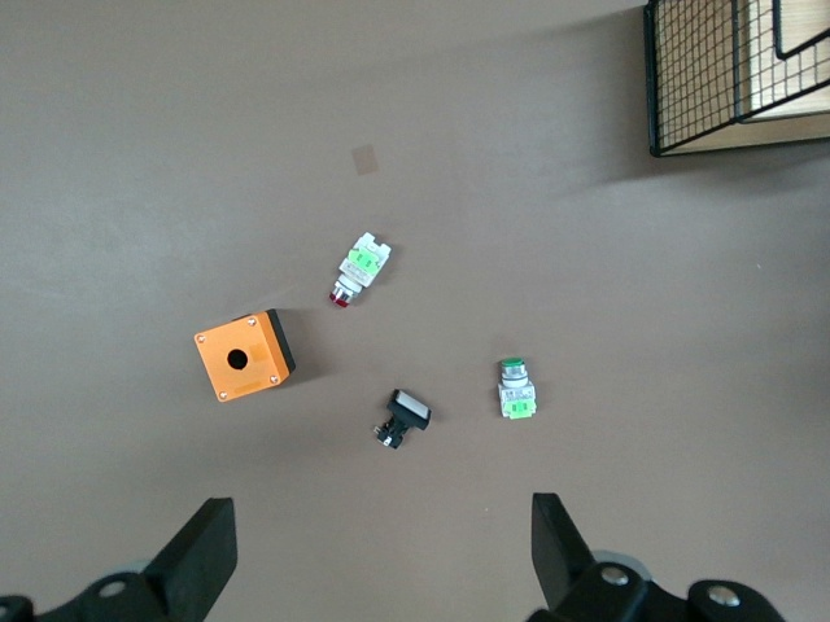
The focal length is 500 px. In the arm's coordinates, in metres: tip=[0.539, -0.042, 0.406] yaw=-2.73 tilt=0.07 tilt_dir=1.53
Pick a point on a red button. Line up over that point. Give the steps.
Red button: pixel (359, 268)
Going straight down, the gripper lands at: (421, 317)
Error right in the image ≈ -0.063 m
Error up in the image ≈ 0.057 m
Image right, in the arm's axes = (cos(yaw), sin(yaw)) = (cos(-2.73), sin(-2.73)) = (-0.916, -0.400)
Image up, in the arm's axes = (-sin(yaw), cos(yaw)) = (0.400, -0.916)
Move = error right * image right + error up * image up = -0.063 * (-0.916, -0.400) + 0.057 * (0.400, -0.916) = (0.081, -0.027) m
Target = tip + move = (0.539, -0.042) + (0.081, -0.027) = (0.620, -0.069) m
Distance to move = sqrt(0.081^2 + (-0.027)^2) = 0.085 m
Lined up already (within 0.02 m)? 0.085 >= 0.02, so no
